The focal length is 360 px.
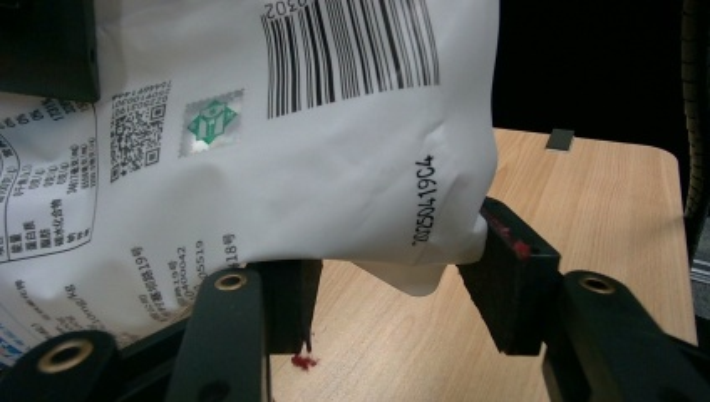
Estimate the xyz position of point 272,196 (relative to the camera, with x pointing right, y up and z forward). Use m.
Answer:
(-0.014, 0.001, 0.063)

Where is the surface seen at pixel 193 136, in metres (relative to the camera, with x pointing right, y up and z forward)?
(-0.030, 0.012, 0.066)

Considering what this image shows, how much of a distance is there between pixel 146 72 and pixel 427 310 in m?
0.194

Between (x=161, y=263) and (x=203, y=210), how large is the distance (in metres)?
0.014

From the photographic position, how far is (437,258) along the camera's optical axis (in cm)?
7.7

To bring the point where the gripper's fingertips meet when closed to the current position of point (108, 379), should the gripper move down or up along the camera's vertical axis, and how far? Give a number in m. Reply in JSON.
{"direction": "down", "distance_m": 0.017}

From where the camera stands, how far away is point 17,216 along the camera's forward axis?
0.222 feet

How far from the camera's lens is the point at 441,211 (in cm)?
6.7

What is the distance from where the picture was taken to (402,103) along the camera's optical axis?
0.060m

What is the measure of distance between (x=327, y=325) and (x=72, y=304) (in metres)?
0.164

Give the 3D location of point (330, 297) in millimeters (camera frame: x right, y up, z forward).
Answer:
(-16, -62, 236)

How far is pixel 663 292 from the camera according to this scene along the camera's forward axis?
20.9cm

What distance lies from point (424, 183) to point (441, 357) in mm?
159

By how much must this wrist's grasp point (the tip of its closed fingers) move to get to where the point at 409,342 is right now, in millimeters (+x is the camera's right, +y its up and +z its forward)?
(21, -71, 89)

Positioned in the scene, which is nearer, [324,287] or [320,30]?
[320,30]

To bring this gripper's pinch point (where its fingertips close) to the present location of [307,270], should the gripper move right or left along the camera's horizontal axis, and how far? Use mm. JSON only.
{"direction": "left", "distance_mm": 19}

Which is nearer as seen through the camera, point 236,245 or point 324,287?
point 236,245

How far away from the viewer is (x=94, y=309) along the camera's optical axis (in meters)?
0.069

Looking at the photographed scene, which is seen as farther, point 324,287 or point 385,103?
point 324,287

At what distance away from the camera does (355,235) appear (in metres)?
0.065

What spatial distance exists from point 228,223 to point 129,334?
0.034 metres

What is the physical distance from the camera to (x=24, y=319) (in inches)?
2.77

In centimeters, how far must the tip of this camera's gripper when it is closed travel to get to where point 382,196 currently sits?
5.2

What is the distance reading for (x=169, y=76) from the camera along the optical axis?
0.068 meters

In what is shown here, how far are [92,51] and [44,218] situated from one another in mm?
33
